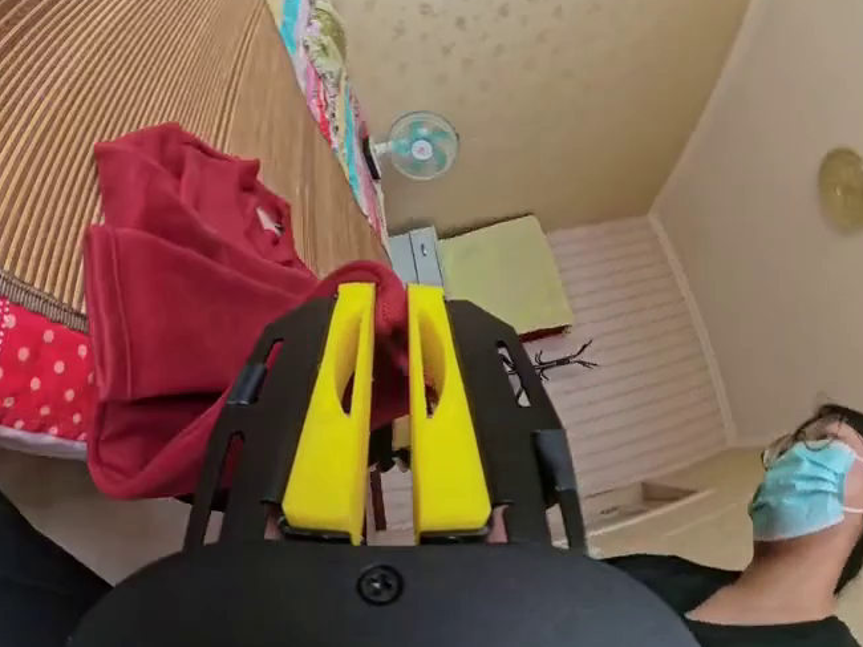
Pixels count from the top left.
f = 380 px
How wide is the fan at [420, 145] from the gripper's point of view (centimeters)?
I'd say 41.3 cm.
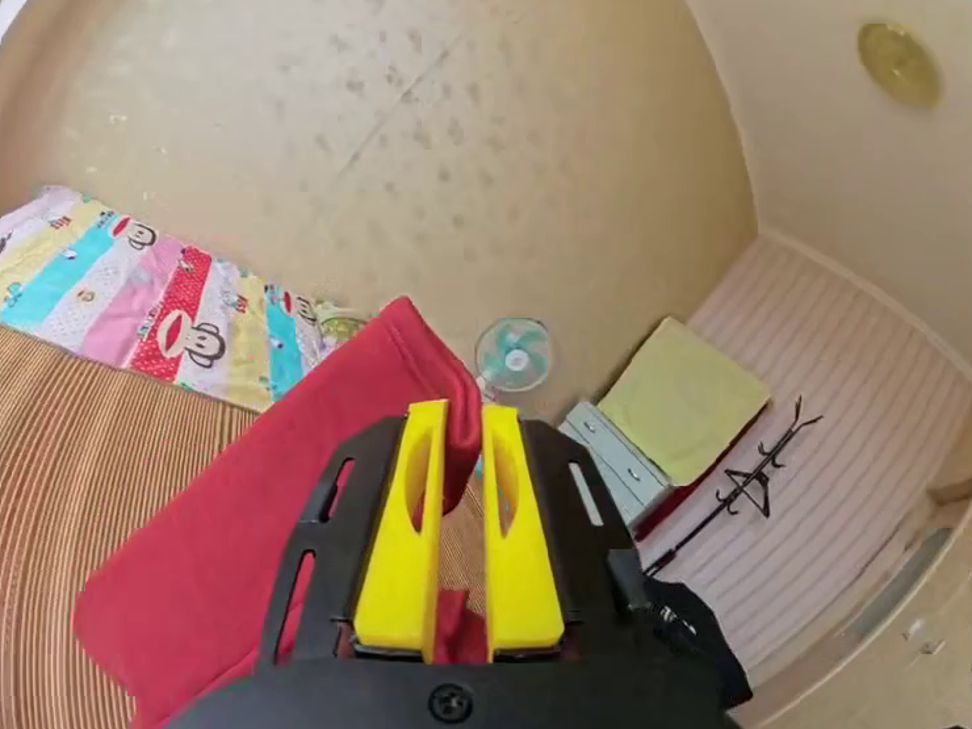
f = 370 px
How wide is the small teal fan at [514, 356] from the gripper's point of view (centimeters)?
I'd say 39.5 cm.
